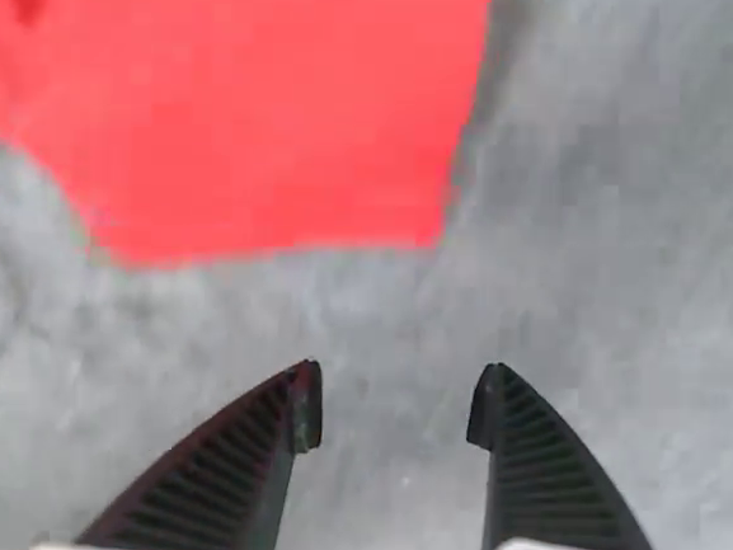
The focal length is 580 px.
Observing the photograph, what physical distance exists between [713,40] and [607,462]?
15.6 cm

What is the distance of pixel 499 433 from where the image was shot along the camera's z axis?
0.105 meters

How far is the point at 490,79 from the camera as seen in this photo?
0.174 m

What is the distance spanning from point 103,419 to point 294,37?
0.150 m

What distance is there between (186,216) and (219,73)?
0.046 meters

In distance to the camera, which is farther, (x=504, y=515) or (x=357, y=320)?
(x=357, y=320)

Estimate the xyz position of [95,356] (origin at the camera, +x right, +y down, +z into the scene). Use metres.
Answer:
(-0.095, 0.029, 0.201)

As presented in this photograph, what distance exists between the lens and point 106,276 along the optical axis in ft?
0.624

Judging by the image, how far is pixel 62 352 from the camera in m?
0.199

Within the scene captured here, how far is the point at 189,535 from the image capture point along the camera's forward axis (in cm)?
8.1

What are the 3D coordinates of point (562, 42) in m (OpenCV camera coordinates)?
(0.057, -0.068, 0.171)

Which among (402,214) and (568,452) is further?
(402,214)

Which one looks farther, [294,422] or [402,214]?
[402,214]

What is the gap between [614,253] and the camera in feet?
0.647

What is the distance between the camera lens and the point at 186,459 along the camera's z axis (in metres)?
0.096

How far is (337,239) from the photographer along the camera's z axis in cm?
19.0

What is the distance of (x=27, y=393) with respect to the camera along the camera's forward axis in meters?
0.204

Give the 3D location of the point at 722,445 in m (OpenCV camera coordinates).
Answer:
(0.142, 0.068, 0.234)

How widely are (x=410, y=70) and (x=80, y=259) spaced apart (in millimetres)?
122

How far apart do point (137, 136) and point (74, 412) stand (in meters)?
0.105

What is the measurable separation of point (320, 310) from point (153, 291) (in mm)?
57

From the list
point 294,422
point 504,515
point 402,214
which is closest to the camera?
point 504,515

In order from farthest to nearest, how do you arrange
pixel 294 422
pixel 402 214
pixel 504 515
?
pixel 402 214, pixel 294 422, pixel 504 515
